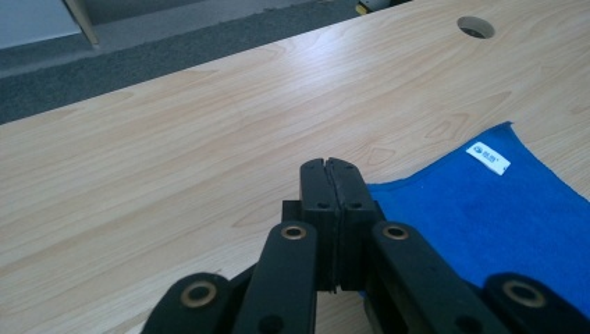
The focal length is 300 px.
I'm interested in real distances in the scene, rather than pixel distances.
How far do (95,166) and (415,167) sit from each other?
270 millimetres

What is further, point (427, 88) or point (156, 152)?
point (427, 88)

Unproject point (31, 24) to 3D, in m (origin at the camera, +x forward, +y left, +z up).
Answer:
(1.032, 0.908, 0.491)

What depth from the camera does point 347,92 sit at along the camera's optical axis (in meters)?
0.311

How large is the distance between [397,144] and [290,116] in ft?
0.339

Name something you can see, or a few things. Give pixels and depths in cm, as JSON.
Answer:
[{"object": "label", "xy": [489, 156], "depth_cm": 26.8}, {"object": "towel", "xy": [503, 230], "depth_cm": 23.4}]

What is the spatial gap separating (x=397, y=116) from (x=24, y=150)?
33.1 centimetres

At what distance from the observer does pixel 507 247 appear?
226mm

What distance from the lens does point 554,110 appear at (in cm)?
31.8

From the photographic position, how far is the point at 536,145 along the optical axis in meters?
0.290

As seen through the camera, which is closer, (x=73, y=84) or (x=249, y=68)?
(x=249, y=68)

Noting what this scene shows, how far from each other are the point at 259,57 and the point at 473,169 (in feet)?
0.787

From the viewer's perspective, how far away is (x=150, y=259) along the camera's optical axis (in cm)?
21.0

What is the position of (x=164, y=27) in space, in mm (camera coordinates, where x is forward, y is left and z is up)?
(1270, 553, 593)

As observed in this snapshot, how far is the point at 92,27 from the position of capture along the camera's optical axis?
1.239m

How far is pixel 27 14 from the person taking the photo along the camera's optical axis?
100.8 cm

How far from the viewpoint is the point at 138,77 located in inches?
43.38

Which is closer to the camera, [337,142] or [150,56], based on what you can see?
[337,142]
